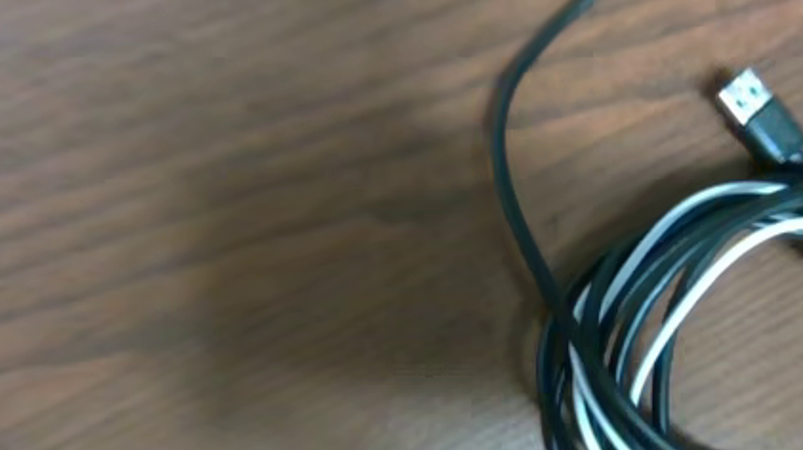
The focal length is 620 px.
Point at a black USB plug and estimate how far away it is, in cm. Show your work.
Pixel: (761, 119)
Edges: (729, 84), (797, 163)
Size in the image = √((797 − 729)² + (163 − 84)²) = 104 px
True size ≈ 3.2 cm
Distance from the camera = focal length × true size / size in the image = 620 × 3.2 / 104 = 19.1 cm
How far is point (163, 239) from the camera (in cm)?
18.6
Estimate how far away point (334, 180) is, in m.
0.190
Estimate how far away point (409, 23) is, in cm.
19.9
